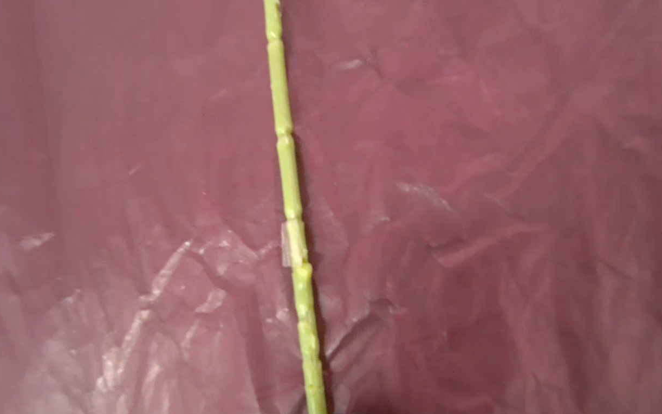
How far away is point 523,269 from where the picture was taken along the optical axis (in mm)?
88

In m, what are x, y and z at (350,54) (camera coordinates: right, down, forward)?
(0.006, -0.042, 0.111)

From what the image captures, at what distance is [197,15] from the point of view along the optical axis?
13.0 centimetres

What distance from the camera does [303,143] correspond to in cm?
11.2

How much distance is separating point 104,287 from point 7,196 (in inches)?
2.25

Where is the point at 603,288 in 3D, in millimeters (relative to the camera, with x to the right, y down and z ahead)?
(65, 18, 83)

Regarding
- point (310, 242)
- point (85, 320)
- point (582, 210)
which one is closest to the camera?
point (582, 210)

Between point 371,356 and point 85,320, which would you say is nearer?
point 371,356

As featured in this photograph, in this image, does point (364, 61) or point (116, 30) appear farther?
point (116, 30)

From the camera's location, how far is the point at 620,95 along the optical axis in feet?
0.287

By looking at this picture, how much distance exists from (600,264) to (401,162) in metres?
0.054

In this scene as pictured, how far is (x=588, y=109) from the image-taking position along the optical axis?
0.292 ft

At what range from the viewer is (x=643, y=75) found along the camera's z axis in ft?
0.284

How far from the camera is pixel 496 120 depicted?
95 millimetres

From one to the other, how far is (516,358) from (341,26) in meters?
0.100

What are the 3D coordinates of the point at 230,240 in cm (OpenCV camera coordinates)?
(-3.1, 1.0, 11.5)

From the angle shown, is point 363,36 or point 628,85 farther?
point 363,36

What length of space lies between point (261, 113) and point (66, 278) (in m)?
0.088

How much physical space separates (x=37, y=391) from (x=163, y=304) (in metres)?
0.058

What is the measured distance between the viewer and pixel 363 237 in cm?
10.3

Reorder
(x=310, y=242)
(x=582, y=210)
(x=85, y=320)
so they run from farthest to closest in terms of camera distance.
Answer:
(x=85, y=320), (x=310, y=242), (x=582, y=210)

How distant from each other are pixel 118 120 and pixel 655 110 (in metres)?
0.160

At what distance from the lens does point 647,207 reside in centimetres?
8.2
